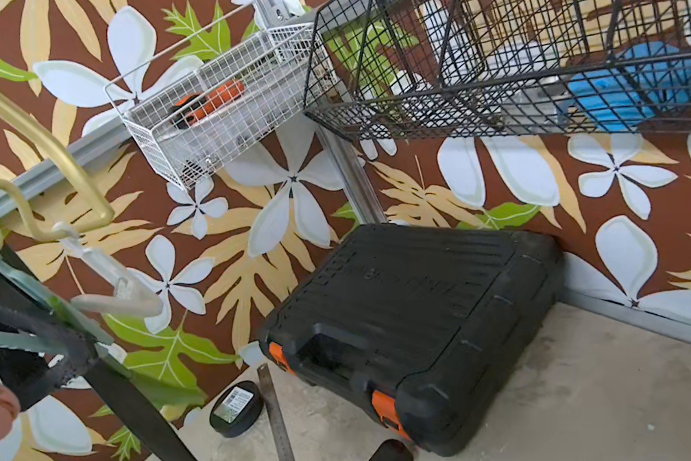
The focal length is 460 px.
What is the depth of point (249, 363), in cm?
84.2
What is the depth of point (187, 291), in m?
0.76
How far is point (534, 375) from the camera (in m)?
0.50
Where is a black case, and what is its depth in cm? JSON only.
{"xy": [415, 320], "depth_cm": 53.8}
